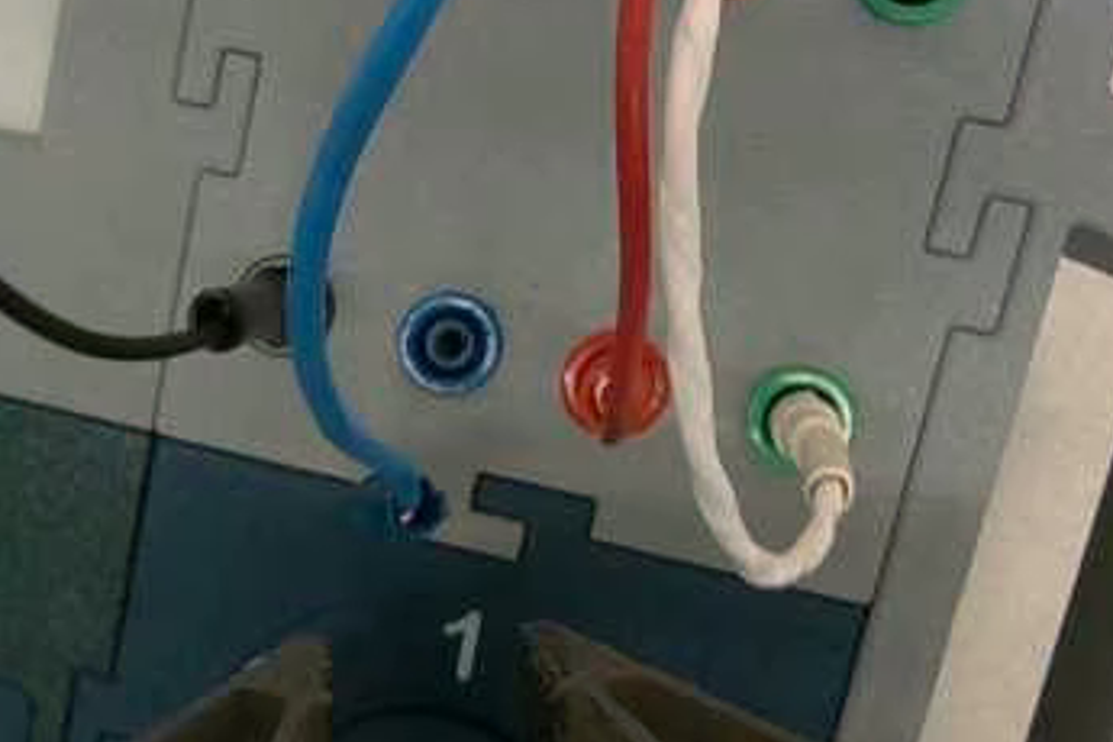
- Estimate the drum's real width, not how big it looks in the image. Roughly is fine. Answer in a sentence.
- I can't tell, because I don't see any drum.
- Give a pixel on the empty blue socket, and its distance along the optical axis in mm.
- (450, 337), 182 millimetres
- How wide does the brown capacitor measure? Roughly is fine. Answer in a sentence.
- I can't answer that: there isn't a brown capacitor in the photo.
